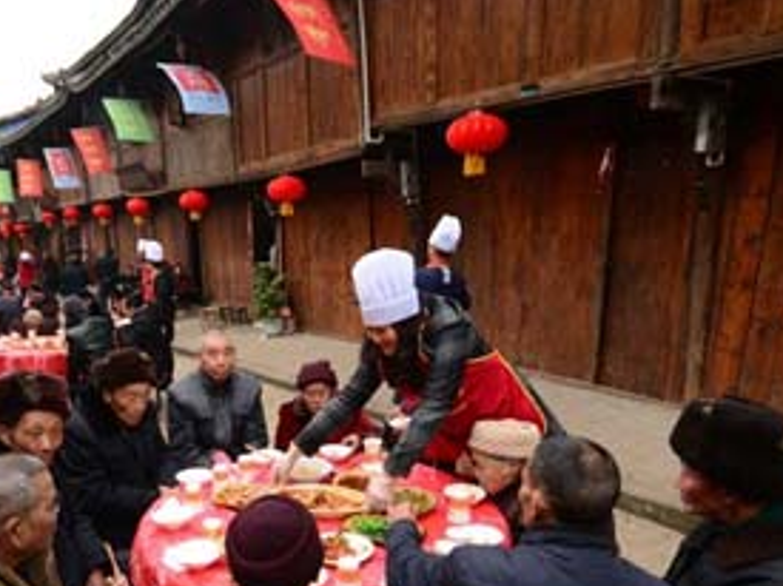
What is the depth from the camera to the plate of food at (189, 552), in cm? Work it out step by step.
Edges: (161, 559), (224, 549)
Actual size across the view ~ 27.5 cm
Apparent size = sqrt((224 - 161)**2 + (559 - 549)**2) = 64 px
Focal length ~ 660 px
Distance from the camera = focal length * actual size / apparent size = 660 * 27.5 / 64 = 283.6 cm
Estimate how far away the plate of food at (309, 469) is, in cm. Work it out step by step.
Edges: (291, 469), (334, 469)
Actual size across the view ~ 24.6 cm
Apparent size = 334 - 291 = 43 px
Distance from the camera = focal length * actual size / apparent size = 660 * 24.6 / 43 = 377.6 cm
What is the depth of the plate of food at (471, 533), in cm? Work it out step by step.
Edges: (445, 532), (504, 534)
Actual size across the view ~ 26.3 cm
Apparent size = sqrt((504 - 445)**2 + (534 - 532)**2) = 59 px
Distance from the camera = focal length * actual size / apparent size = 660 * 26.3 / 59 = 294.2 cm
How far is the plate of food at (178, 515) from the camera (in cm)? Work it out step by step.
Edges: (151, 508), (195, 518)
Actual size across the view ~ 22.4 cm
Apparent size = sqrt((195 - 151)**2 + (518 - 508)**2) = 45 px
Distance from the camera = focal length * actual size / apparent size = 660 * 22.4 / 45 = 328.5 cm
